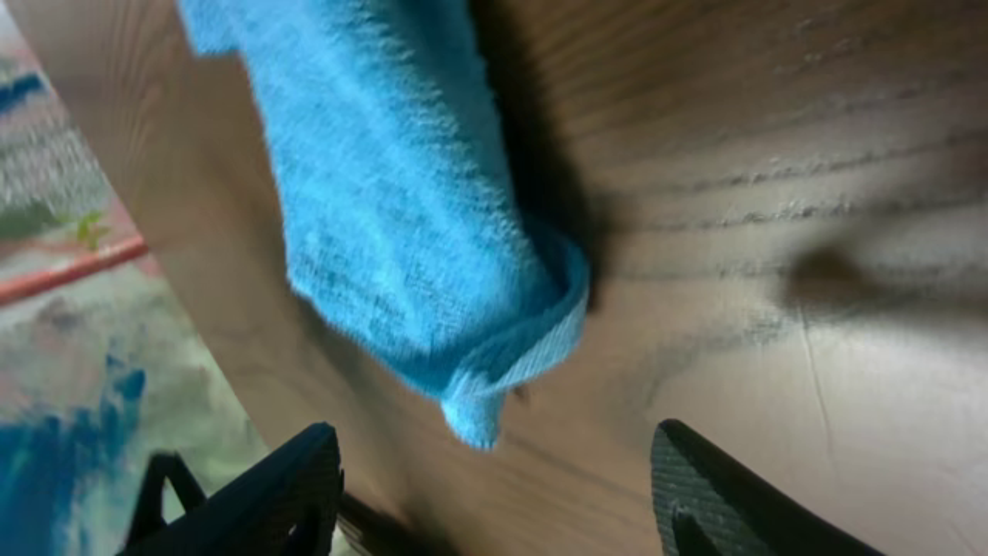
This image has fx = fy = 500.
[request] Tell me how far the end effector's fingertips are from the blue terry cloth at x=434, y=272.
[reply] 60 millimeters
